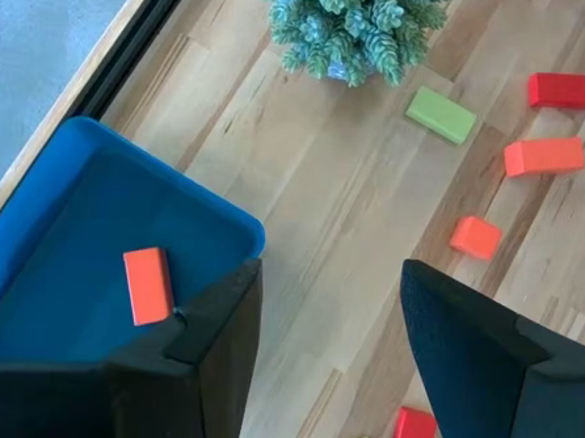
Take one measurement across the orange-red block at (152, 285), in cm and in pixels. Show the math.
Actual size ≈ 3.5 cm
Opposite edges: (129, 289), (171, 282)
Size in pixels = √((171 - 129)² + (289 - 282)²) = 43 px
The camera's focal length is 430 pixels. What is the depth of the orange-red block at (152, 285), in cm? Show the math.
Depth = focal length · actual size / size in pixels = 430 · 3.5 / 43 = 35.0 cm
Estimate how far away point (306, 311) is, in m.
0.391
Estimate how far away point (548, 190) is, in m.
0.416
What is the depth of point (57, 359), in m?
0.372
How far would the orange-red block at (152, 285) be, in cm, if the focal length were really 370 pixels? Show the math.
Depth = focal length · actual size / size in pixels = 370 · 3.5 / 43 = 30.1 cm
